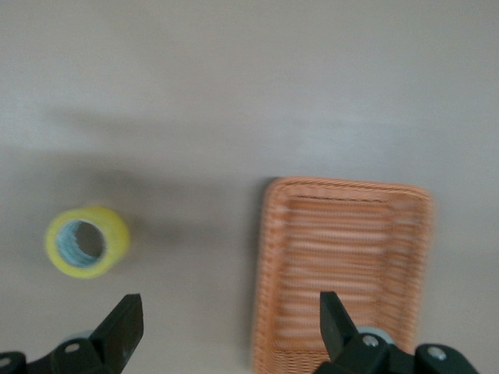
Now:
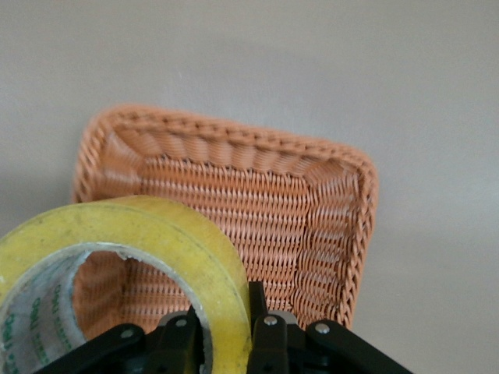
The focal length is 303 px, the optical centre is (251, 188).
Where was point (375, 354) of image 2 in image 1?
on the gripper
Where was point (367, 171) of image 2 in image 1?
[426, 199]
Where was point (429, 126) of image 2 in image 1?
[475, 157]
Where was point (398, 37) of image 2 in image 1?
[447, 101]
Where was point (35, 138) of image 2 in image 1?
[233, 191]
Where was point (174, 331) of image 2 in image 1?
on the gripper
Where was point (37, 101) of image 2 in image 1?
[233, 172]
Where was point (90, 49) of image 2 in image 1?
[258, 140]
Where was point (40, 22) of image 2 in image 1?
[233, 131]
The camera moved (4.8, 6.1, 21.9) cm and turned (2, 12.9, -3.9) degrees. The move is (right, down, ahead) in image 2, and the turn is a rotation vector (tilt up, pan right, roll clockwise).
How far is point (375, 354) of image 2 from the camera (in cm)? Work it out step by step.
Same point in image 1: it moves with the camera, so can't triangulate
Depth ≈ 9.6 cm
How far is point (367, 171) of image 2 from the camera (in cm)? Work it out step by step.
Same point in image 1: (426, 199)
Lens distortion: small
With the camera's turn undone = (426, 199) rotated by (-2, -12.9, 3.9) degrees = (343, 217)
Disparity in y = 217 - 171 = 46 px
Pixels from centre = 217 - 188 = 29 px
Depth = (focal length · move down - pixels from centre · move ahead) / disparity = (303 · 6.1 - 29 · 21.9) / 46 = (1848.3 - 635.1) / 46 = 1213.2 / 46 = 26.4 cm
